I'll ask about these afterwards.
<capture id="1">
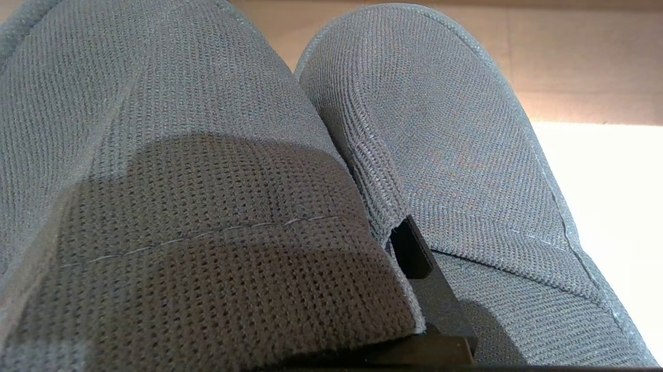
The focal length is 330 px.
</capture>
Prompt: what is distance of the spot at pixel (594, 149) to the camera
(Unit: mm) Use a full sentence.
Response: The camera is separated from the spot at pixel (594, 149) by 661 millimeters.

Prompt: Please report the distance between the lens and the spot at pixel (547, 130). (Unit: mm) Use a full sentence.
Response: The range from the camera to the spot at pixel (547, 130) is 660 millimeters.

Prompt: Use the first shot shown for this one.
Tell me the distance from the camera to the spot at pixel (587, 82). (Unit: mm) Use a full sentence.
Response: The spot at pixel (587, 82) appears at a camera distance of 674 millimeters.

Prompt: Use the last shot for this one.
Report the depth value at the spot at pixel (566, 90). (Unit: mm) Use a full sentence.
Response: The distance between the lens and the spot at pixel (566, 90) is 671 millimeters.

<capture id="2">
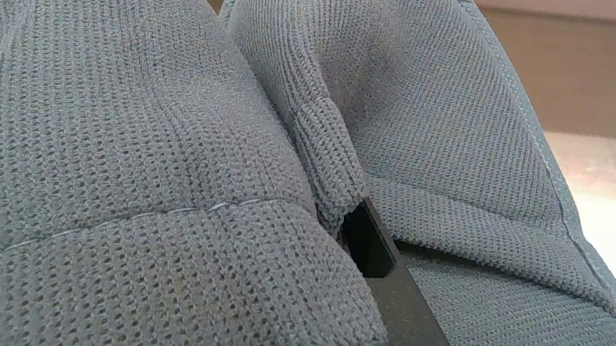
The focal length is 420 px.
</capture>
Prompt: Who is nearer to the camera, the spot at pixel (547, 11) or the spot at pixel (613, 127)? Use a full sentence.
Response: The spot at pixel (547, 11) and the spot at pixel (613, 127) differ in depth, and the closer of them is the spot at pixel (613, 127).

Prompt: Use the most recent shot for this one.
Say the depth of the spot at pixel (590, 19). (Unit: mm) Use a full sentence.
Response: The z-distance from the camera to the spot at pixel (590, 19) is 1126 millimeters.

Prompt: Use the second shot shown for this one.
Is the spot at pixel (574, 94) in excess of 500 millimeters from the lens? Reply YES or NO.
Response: YES.

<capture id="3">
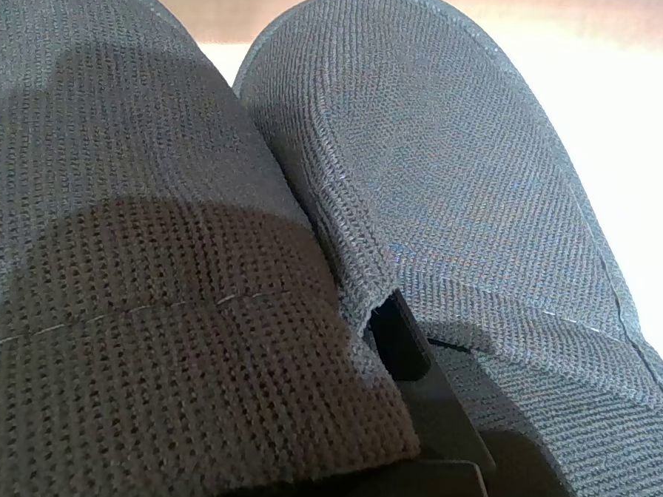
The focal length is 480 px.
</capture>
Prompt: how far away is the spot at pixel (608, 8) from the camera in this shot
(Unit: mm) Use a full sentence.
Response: The spot at pixel (608, 8) has a depth from the camera of 537 millimeters.

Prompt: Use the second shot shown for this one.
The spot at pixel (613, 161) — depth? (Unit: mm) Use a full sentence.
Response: The estimated depth of the spot at pixel (613, 161) from the camera is 929 millimeters.

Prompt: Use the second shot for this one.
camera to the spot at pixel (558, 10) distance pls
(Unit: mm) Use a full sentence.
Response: The camera sees the spot at pixel (558, 10) at a depth of 1139 millimeters.

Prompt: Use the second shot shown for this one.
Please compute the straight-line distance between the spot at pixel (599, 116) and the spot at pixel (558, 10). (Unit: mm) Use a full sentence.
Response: The vector from the spot at pixel (599, 116) to the spot at pixel (558, 10) has a length of 339 millimeters.

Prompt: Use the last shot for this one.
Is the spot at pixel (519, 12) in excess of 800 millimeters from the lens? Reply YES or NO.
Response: NO.

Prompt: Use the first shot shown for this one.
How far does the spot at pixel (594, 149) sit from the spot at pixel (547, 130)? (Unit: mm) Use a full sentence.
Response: A straight line from the spot at pixel (547, 130) to the spot at pixel (594, 149) would be 102 millimeters long.

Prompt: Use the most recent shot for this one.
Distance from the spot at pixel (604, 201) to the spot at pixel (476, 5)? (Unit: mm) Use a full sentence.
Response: In the real scene, the spot at pixel (476, 5) and the spot at pixel (604, 201) are separated by 266 millimeters, point to point.

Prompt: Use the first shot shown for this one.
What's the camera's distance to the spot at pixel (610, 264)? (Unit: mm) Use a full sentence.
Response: From where the picture was taken, the spot at pixel (610, 264) is about 639 millimeters away.

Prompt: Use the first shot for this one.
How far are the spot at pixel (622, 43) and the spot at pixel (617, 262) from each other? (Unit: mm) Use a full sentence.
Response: The Euclidean distance from the spot at pixel (622, 43) to the spot at pixel (617, 262) measures 449 millimeters.

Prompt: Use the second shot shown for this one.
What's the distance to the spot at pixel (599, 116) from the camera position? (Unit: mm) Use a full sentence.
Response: Looking through the camera, the spot at pixel (599, 116) is about 981 millimeters away.

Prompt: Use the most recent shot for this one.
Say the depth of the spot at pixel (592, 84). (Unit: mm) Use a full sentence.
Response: The camera is separated from the spot at pixel (592, 84) by 551 millimeters.

